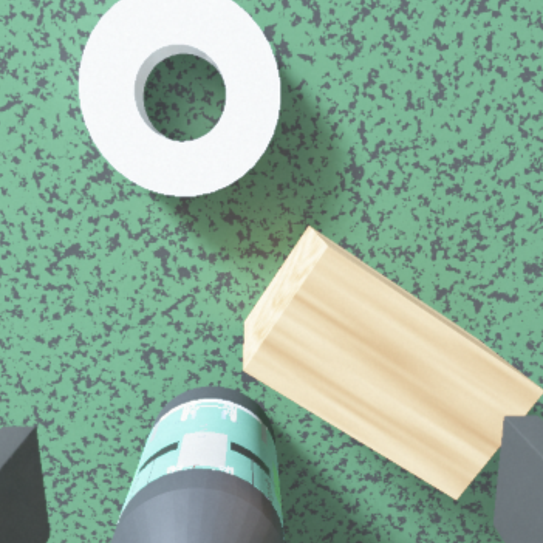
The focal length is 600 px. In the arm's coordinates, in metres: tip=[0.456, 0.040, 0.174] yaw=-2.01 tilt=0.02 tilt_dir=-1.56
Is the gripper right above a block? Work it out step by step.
Block: pixel (382, 365)
Going straight down, the gripper lands at: (259, 296)
Gap right in the image: about 0.039 m
Gap up in the image: about -0.010 m
Image right, in the arm's axes = (cos(yaw), sin(yaw)) = (cos(-2.01), sin(-2.01)) = (-0.425, -0.905)
Image up, in the arm's axes = (-sin(yaw), cos(yaw)) = (0.905, -0.425)
Move = gap right * image right + gap up * image up = 0.039 * (-0.425, -0.905) + (-0.010) * (0.905, -0.425) = (-0.026, -0.031) m
Goal = tip + move = (0.456, 0.040) + (-0.026, -0.031) = (0.430, 0.009) m
Distance to move = sqrt((-0.026)^2 + (-0.031)^2) = 0.040 m
Lined up (within 0.02 m)? 0.040 >= 0.02, so no
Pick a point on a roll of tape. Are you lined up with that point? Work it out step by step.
Roll of tape: pixel (130, 64)
Going straight down, the gripper lands at: (259, 296)
Gap right in the image: about -0.043 m
Gap up in the image: about 0.086 m
Image right, in the arm's axes = (cos(yaw), sin(yaw)) = (cos(-2.01), sin(-2.01)) = (-0.425, -0.905)
Image up, in the arm's axes = (-sin(yaw), cos(yaw)) = (0.905, -0.425)
Move = gap right * image right + gap up * image up = -0.043 * (-0.425, -0.905) + 0.086 * (0.905, -0.425) = (0.096, 0.002) m
Goal = tip + move = (0.456, 0.040) + (0.096, 0.002) = (0.552, 0.042) m
Distance to move = sqrt(0.096^2 + 0.002^2) = 0.096 m
Lined up (within 0.02 m)? 0.096 >= 0.02, so no
